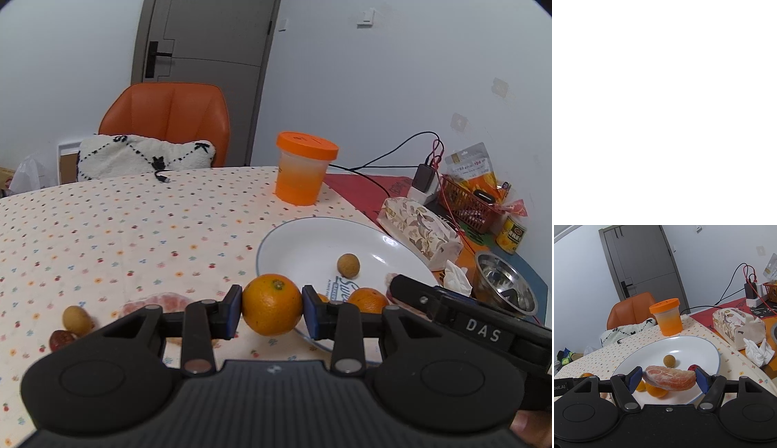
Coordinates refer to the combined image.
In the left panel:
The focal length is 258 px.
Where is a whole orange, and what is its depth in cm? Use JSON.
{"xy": [272, 304], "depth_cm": 13.1}
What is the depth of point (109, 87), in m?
1.086
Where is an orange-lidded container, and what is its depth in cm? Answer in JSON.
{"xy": [303, 171], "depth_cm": 38.7}
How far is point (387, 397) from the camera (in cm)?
4.5
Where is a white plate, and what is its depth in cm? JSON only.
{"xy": [311, 238], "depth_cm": 29.9}
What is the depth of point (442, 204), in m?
0.610
